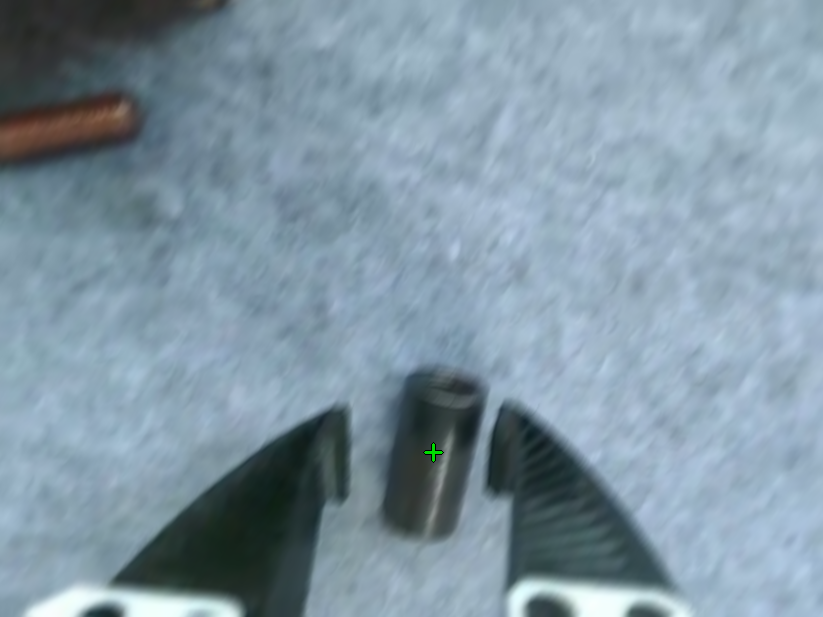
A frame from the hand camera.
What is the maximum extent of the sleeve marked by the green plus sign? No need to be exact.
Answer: 4 cm
